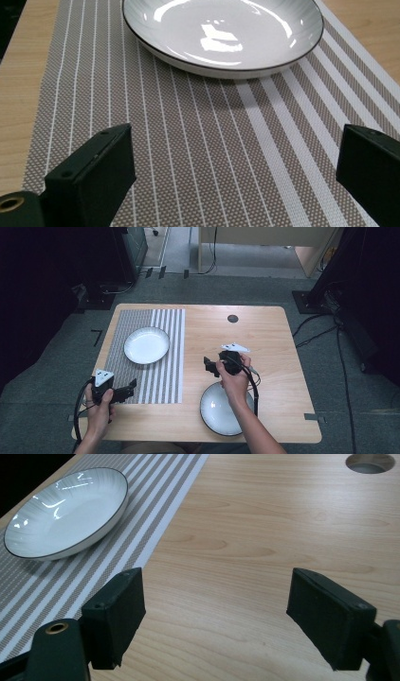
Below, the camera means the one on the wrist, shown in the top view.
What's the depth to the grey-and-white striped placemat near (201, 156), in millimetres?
~165 mm

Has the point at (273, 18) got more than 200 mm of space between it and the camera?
Yes

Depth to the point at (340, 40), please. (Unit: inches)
~10 in

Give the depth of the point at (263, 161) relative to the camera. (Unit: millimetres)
~164 mm

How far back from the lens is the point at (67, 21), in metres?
~0.25 m

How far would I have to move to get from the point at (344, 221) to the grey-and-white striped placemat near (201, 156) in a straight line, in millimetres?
~97 mm

